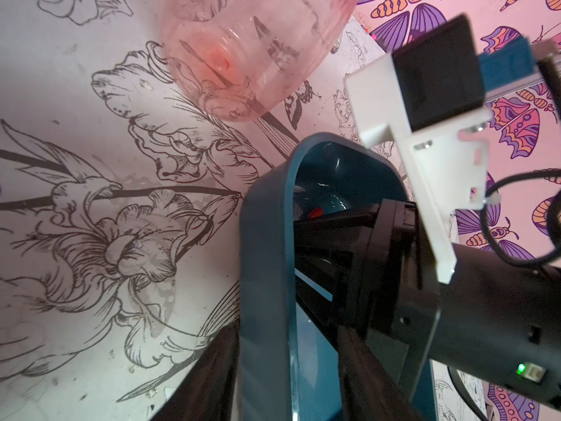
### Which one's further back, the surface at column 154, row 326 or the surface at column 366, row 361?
The surface at column 154, row 326.

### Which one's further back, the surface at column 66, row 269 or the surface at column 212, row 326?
The surface at column 212, row 326.

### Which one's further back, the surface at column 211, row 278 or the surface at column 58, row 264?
The surface at column 211, row 278.

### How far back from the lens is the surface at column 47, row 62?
Around 11.4 centimetres.

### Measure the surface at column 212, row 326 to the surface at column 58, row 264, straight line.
Around 8.2 centimetres.

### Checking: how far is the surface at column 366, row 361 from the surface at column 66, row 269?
Around 13.0 centimetres.

